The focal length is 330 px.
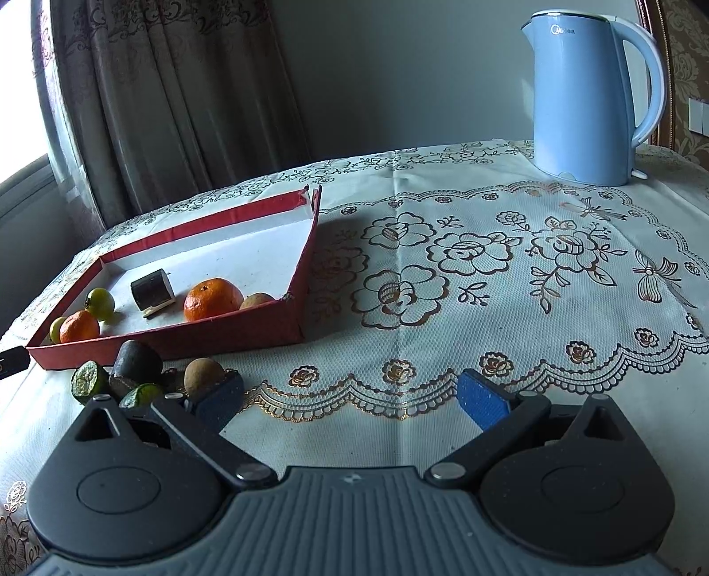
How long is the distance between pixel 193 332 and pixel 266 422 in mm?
75

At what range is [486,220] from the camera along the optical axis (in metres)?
0.285

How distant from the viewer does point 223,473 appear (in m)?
0.056

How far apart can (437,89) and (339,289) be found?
3.114ft

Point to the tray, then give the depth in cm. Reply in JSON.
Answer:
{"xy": [177, 343], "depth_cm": 19.6}

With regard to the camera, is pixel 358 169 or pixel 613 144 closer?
pixel 613 144

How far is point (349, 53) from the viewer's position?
0.929 m

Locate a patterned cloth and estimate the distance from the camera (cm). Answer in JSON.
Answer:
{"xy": [487, 275], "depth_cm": 21.8}

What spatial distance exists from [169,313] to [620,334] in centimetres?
33.9

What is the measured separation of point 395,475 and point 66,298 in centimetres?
42.0

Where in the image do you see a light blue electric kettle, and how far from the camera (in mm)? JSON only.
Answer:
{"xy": [584, 97], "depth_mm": 267}

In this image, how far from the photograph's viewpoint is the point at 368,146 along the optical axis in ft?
3.696

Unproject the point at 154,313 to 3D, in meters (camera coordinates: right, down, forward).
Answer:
(-0.180, 0.017, 0.267)

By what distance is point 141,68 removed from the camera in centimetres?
60.7

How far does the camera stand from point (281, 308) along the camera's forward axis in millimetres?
188

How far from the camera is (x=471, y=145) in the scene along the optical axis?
508 mm

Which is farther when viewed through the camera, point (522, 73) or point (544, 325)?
point (522, 73)

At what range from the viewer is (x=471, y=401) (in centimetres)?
11.6

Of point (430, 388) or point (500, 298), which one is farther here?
point (500, 298)

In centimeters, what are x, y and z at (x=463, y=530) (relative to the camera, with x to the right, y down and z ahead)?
(1.8, 3.7, 4.1)
